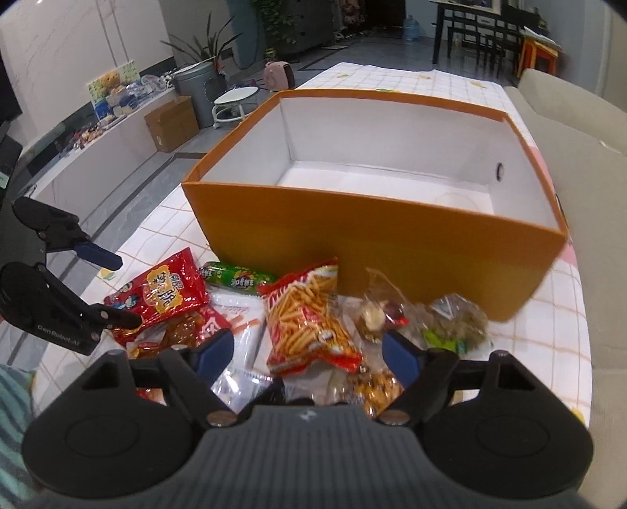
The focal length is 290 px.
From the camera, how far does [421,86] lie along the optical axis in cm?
61.8

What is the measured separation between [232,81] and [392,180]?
7.902ft

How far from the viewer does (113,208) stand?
119.0 centimetres

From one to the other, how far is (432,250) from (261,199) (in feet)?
0.40

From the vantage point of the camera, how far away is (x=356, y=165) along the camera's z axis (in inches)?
15.28

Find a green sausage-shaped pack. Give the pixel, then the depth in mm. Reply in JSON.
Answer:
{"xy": [235, 276], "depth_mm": 268}

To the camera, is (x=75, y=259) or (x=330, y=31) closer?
(x=75, y=259)

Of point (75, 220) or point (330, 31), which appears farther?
point (330, 31)

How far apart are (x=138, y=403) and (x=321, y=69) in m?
2.84

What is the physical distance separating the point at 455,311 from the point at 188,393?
0.606 feet

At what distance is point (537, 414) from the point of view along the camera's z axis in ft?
0.15

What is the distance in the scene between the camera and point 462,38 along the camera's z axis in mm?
2834

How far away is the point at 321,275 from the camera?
0.22m

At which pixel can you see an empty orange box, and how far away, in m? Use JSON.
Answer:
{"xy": [392, 235], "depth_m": 0.188}

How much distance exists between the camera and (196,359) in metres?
0.10

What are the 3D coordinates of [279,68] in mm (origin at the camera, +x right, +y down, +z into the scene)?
(-197, -1338, 1683)

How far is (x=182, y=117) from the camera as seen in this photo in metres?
1.41

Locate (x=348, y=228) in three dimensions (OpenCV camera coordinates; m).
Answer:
(0.027, -0.024, 0.195)

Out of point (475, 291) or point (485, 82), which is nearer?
point (475, 291)

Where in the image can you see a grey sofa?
[580,157]
